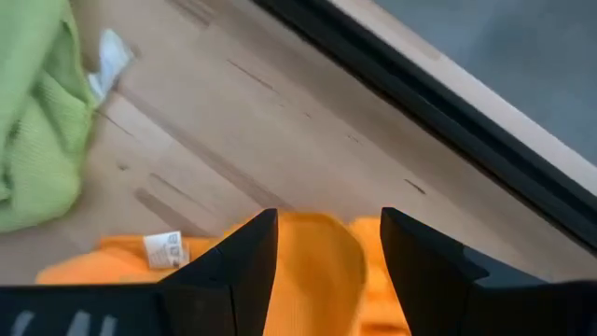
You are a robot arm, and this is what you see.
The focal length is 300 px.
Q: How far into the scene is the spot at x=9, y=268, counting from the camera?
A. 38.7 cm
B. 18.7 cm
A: B
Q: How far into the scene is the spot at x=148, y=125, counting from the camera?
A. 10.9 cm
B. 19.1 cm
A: B
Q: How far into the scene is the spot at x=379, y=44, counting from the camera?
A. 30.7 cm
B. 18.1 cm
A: B
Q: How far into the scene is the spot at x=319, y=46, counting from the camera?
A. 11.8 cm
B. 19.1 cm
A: B
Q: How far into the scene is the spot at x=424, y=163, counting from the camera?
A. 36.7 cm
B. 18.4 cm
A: B
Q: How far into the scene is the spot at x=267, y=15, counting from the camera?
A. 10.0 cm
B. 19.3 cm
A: B
